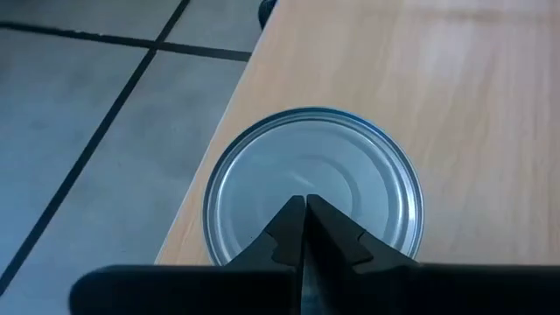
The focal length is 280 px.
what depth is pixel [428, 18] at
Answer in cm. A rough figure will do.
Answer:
17 centimetres
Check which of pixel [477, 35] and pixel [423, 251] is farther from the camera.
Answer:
pixel [477, 35]
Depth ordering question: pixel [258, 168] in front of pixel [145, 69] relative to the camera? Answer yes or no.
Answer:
yes
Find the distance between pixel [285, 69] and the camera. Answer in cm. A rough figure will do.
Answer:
18 centimetres
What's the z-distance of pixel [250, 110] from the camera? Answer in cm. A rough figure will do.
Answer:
17 centimetres
